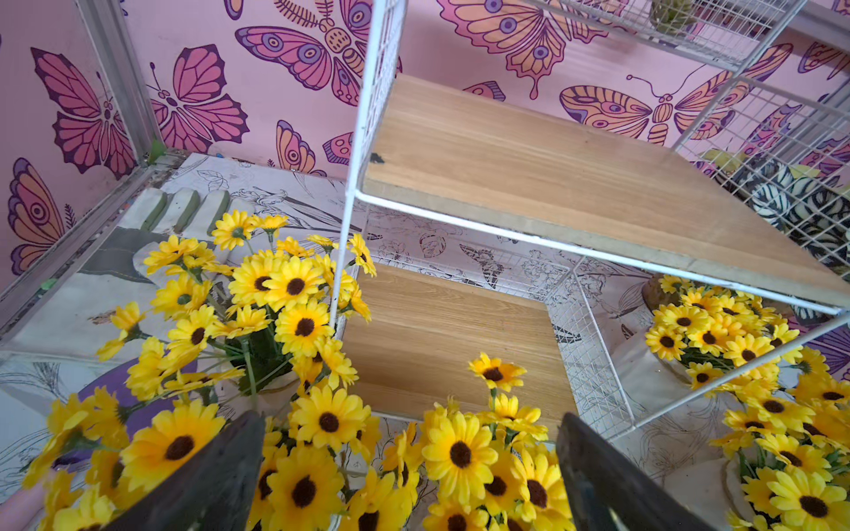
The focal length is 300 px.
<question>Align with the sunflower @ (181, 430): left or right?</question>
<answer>Left.</answer>
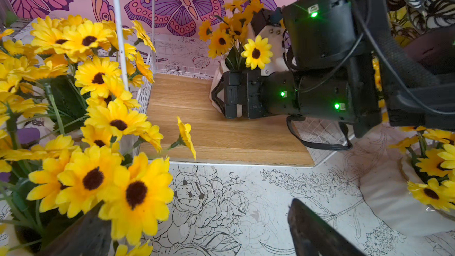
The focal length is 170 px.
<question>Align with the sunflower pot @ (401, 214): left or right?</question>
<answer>Right.</answer>
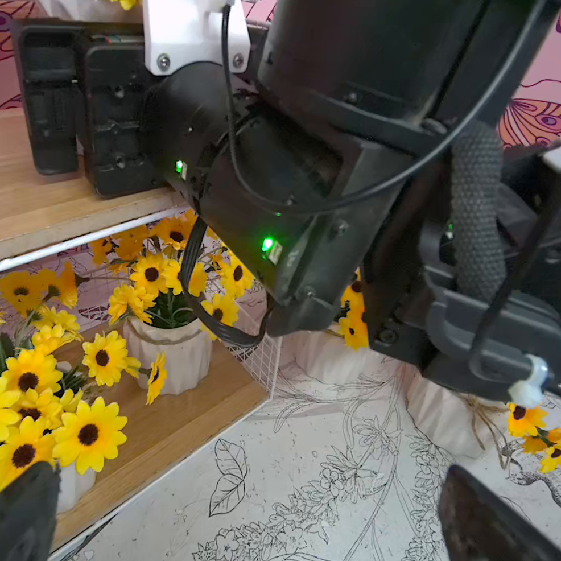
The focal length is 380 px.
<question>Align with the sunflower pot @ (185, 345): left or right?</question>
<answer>Left.</answer>
